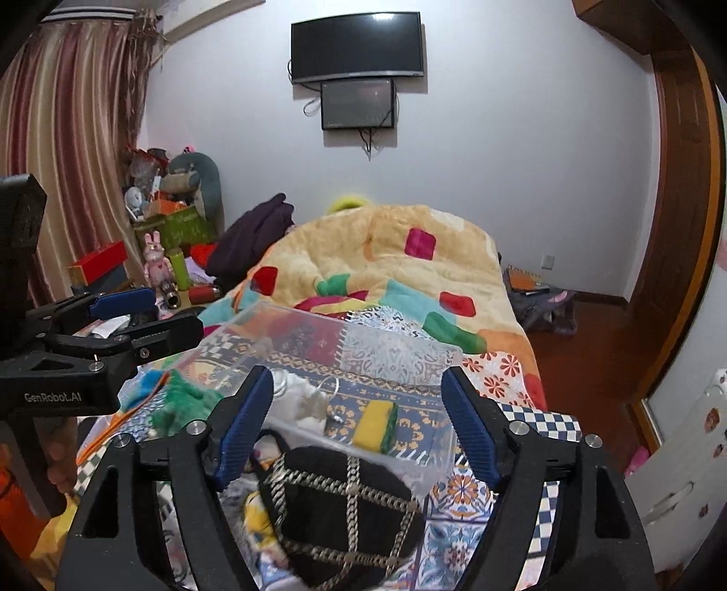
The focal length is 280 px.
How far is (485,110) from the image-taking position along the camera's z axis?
3.715 feet

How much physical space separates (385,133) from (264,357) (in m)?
1.408

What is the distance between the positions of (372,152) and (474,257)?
971 mm

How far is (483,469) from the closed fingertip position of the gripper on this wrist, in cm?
7.4

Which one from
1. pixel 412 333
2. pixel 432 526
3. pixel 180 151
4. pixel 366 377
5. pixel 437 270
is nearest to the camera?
pixel 432 526

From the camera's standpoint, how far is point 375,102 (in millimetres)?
1181

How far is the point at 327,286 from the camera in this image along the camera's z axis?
0.705m

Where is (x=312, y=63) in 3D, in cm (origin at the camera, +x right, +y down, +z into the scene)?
(-23.2, -129.1, 110.5)

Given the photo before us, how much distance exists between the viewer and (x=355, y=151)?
140.9 centimetres

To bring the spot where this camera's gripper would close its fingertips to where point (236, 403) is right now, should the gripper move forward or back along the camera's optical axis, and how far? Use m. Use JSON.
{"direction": "back", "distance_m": 0.042}

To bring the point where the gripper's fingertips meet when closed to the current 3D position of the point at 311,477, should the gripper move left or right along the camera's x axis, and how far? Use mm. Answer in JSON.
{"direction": "left", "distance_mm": 28}

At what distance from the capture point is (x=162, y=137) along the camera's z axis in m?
1.478

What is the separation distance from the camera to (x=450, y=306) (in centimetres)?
60.1

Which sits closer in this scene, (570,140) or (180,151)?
(570,140)

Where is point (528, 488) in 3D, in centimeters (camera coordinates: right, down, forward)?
(4.2, 4.6, 4.8)

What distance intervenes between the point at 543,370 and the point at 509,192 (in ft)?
3.201

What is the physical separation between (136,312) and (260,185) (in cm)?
166.5

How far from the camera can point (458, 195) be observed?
1424 mm

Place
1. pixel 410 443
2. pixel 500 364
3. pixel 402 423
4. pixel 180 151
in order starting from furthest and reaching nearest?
pixel 180 151 > pixel 500 364 > pixel 402 423 > pixel 410 443

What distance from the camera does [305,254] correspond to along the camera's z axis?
0.833m

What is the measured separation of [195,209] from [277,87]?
91.1 cm

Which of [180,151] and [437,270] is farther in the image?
[180,151]

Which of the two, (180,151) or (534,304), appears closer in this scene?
(534,304)

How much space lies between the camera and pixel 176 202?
1.389 m

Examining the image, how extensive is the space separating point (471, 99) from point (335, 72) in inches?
29.17

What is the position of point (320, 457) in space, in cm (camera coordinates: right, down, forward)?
(-2.3, 10.1, 16.2)

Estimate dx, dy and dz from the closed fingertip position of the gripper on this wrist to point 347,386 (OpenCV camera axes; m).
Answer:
(-0.011, 0.065, 0.197)
